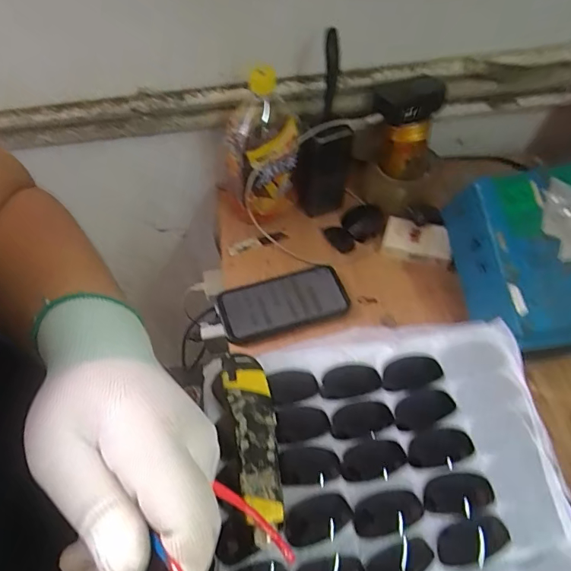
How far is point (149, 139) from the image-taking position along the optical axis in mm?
634

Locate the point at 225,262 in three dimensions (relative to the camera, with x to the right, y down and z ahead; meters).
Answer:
(-0.090, -0.030, 0.646)

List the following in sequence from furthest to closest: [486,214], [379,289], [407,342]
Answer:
[379,289] → [486,214] → [407,342]

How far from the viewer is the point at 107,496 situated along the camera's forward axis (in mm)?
150

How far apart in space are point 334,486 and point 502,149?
27.20 inches

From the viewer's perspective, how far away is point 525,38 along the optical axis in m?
0.699

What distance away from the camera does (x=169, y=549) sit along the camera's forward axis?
14.2cm

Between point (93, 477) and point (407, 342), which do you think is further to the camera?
point (407, 342)

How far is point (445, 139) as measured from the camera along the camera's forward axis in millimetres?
767

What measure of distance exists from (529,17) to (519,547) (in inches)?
24.94

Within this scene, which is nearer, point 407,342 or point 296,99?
point 407,342

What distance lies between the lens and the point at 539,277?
49.2 cm

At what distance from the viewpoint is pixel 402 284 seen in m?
0.607

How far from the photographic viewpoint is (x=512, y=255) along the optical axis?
0.498 metres

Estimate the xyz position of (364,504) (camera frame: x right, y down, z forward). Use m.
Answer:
(0.064, 0.180, 0.349)

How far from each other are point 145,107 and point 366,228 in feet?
1.142

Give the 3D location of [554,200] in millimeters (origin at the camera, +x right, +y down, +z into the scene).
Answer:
(287, -87, 528)

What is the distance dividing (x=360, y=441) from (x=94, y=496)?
263mm

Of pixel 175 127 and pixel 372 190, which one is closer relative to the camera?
pixel 175 127

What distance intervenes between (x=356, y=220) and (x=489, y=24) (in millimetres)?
282

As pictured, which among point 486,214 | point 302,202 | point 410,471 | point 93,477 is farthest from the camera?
point 302,202

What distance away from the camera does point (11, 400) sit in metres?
0.259

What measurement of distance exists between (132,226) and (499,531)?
2.315 feet
